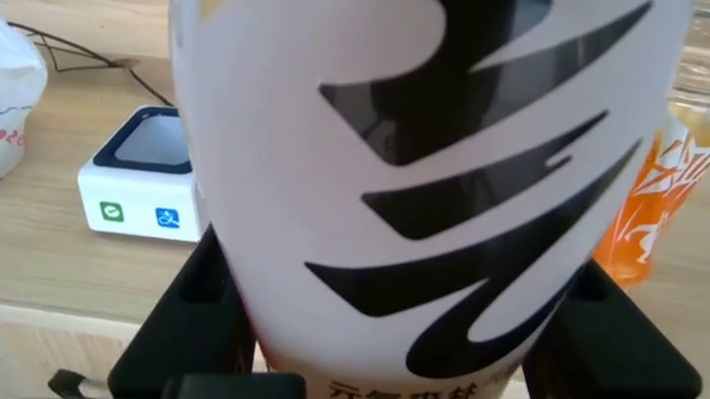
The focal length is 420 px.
depth reading for the point at (x=163, y=311) (centimetres)	8
farthest of the point at (x=430, y=196) and the point at (x=701, y=149)	point at (x=701, y=149)
distance from the point at (x=120, y=326) to the point at (x=430, y=196) (centimetres)	27
Euclidean distance the point at (x=88, y=241) to the point at (x=701, y=149) (centimetres)	41
deeper of the point at (x=120, y=326) and the point at (x=88, y=241)	point at (x=88, y=241)
range to the point at (x=479, y=298) (centimetres)	6
depth at the point at (x=393, y=272) (centimetres)	6
